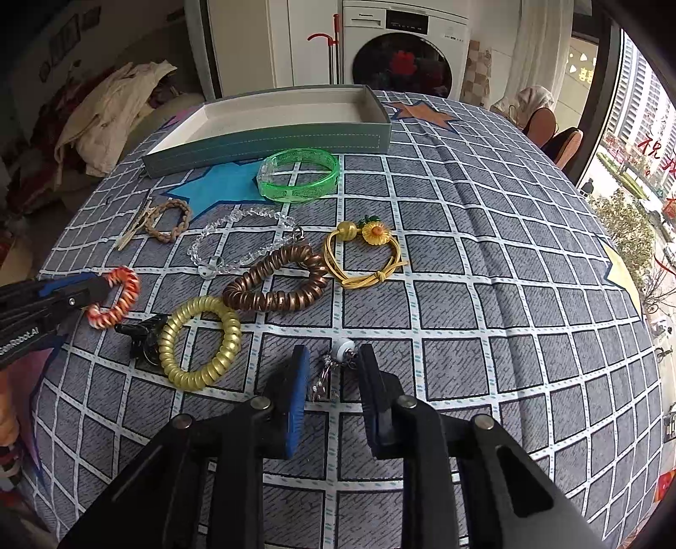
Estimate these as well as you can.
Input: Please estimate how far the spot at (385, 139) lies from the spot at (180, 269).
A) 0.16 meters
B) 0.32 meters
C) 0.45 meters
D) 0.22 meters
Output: D
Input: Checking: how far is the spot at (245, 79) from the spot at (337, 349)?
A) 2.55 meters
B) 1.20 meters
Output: B
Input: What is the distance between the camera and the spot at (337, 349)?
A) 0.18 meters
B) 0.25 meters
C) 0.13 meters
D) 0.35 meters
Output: C
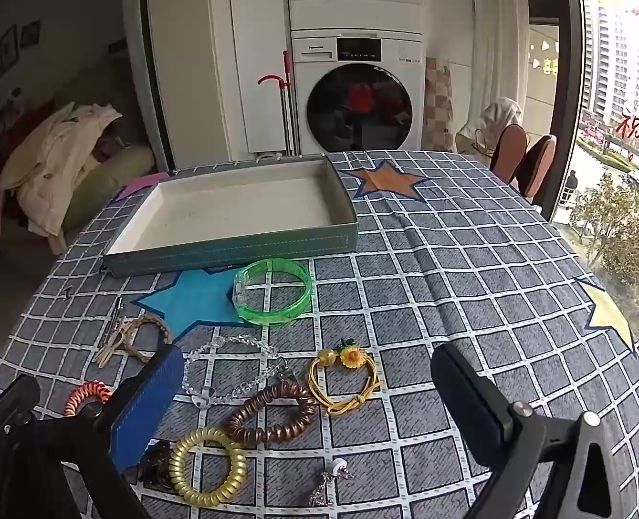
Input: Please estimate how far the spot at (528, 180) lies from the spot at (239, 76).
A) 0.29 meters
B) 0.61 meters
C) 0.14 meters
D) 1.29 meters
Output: D
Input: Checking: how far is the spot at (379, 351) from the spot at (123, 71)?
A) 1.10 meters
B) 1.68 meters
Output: B
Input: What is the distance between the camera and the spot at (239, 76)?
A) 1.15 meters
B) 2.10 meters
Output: A
